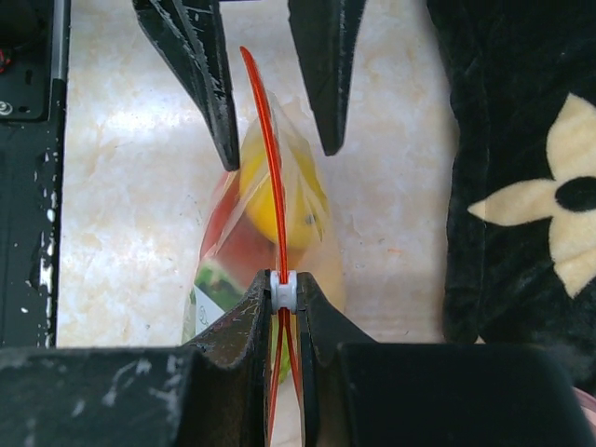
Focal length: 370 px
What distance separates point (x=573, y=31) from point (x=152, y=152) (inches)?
15.7 inches
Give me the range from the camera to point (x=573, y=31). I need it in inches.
11.6 inches
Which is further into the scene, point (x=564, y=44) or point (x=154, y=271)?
Point (x=154, y=271)
